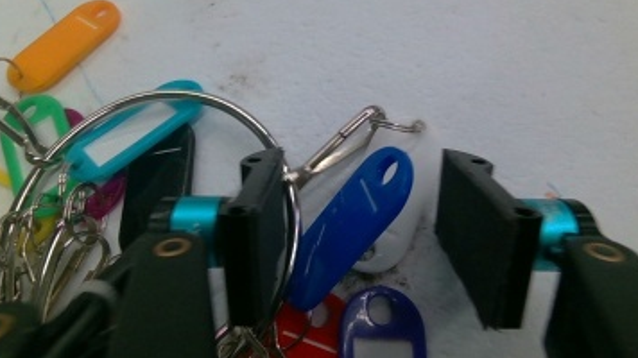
In the real world, how long is the orange tag at (49, 58)? Answer in cm. Tell me briefly.
Probably 4.7 cm.
At what distance from the camera does the orange tag at (49, 58) appear? Answer in cm. Tell me briefly.
Maybe 14.2 cm.
